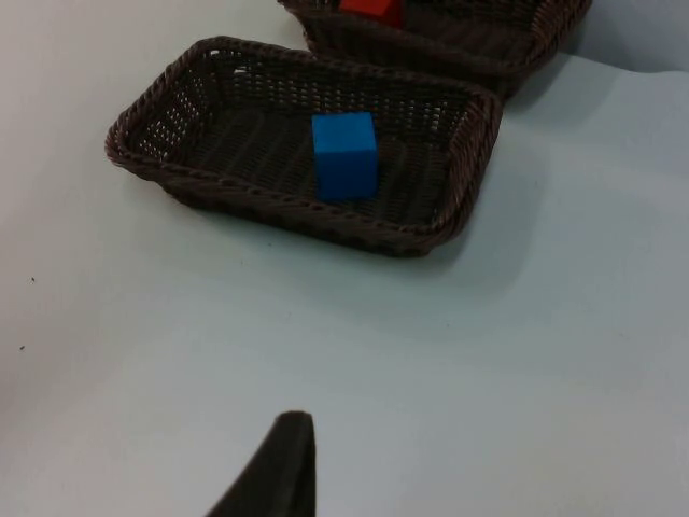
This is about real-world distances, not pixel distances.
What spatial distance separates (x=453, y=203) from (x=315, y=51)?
12.98 inches

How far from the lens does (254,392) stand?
0.437 meters

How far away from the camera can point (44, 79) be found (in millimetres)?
687

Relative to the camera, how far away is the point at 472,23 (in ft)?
2.385

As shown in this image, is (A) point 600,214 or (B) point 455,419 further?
(A) point 600,214

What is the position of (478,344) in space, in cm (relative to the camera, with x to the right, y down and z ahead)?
(9.5, 4.7, 46.3)

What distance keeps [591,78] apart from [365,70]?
0.257 m

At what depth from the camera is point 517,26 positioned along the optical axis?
2.355 feet

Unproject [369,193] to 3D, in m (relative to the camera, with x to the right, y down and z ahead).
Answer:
(0.022, -0.070, 0.543)

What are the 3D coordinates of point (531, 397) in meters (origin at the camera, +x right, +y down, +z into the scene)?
(0.123, 0.079, 0.434)

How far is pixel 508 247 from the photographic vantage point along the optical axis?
525 millimetres

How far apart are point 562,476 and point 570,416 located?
4.3 centimetres

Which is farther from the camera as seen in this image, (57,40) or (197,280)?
(57,40)

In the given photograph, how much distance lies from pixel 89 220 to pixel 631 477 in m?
0.444

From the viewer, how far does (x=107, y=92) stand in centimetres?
67.0

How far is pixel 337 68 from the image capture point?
59.5 cm

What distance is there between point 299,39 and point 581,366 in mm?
485

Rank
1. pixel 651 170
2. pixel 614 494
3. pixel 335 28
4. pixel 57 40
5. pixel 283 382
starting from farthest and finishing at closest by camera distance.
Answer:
pixel 57 40, pixel 335 28, pixel 651 170, pixel 283 382, pixel 614 494

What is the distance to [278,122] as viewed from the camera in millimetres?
617

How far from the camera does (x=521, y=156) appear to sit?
60.0 cm

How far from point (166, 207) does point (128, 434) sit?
0.213m

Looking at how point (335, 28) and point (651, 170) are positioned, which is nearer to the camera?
point (651, 170)

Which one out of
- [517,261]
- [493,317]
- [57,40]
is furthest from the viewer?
[57,40]
